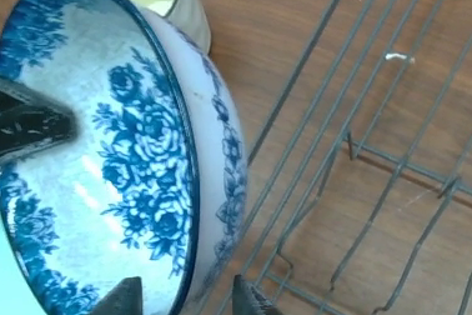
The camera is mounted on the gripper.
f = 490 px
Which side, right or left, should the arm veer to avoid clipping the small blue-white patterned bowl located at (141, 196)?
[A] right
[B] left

[A]

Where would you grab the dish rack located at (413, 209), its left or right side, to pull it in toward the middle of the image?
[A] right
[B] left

[B]

